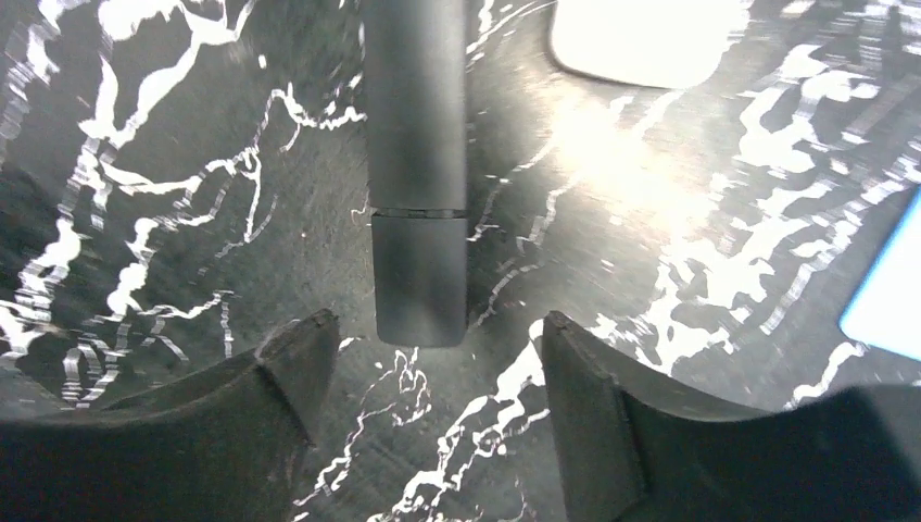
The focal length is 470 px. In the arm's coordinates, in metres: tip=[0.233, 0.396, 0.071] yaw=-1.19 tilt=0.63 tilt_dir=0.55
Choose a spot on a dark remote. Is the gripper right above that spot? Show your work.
Dark remote: at (418, 174)
Where the gripper would land: (454, 280)
Gap right in the picture ≈ -0.013 m
Gap up in the picture ≈ 0.044 m
Picture right, in the arm's axes = (cos(yaw), sin(yaw)) = (cos(-1.19), sin(-1.19)) = (0.372, -0.928)
Picture up, in the arm's axes = (-sin(yaw), cos(yaw)) = (0.928, 0.372)
Move = gap right × picture right + gap up × picture up = -0.013 × (0.372, -0.928) + 0.044 × (0.928, 0.372) = (0.036, 0.028) m
Target = tip + move = (0.233, 0.396) + (0.036, 0.028) = (0.269, 0.424) m
Length of the move = √(0.036² + 0.028²) = 0.046 m
Lined up (within 0.02 m)? 0.046 ≥ 0.02, so no
